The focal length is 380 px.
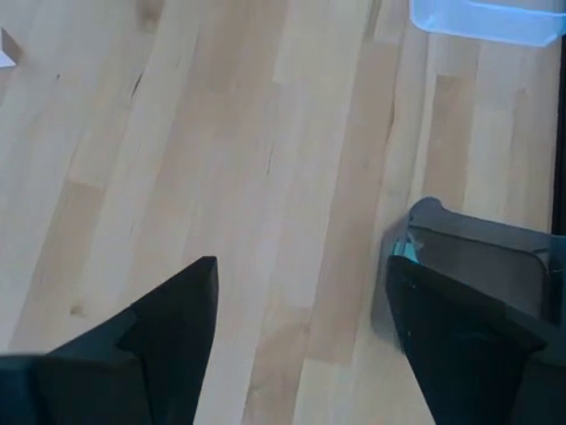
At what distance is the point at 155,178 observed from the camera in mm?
401

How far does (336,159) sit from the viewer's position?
426 millimetres

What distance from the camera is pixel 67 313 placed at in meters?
0.365

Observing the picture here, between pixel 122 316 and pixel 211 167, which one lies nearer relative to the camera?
pixel 122 316

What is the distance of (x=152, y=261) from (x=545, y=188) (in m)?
0.442

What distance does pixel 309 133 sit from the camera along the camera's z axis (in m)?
0.429

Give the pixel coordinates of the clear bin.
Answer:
(492, 18)

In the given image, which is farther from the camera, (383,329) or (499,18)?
(499,18)

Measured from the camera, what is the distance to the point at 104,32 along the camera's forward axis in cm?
42.7

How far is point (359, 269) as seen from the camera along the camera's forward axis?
0.406 m

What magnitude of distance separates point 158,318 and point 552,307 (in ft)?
1.510

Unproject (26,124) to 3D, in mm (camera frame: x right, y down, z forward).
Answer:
(-283, -97, 398)

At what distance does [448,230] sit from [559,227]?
0.425 ft

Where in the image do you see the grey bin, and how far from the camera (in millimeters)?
(498, 283), 416 millimeters

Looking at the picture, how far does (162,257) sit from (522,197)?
1.321 ft

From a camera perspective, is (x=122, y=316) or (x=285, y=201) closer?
(x=122, y=316)

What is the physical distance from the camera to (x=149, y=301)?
0.074 meters

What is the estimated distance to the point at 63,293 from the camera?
0.368 metres

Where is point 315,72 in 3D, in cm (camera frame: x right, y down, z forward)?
(3.7, -16.3, 44.4)
